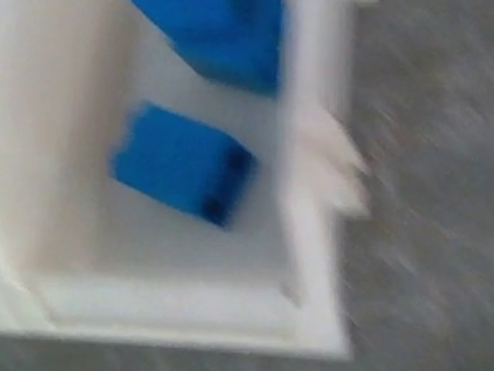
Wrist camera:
Q1. How long is it, the square blue lego at column 177, row 158, in cm? Roughly is fine.
A1. 5

Q2. I'd like to know the width of the square blue lego at column 177, row 158. (Unit: cm) Roughly is fine.
A2. 3

Q3. the depth at the square blue lego at column 177, row 158, in cm? Roughly is fine.
A3. 23

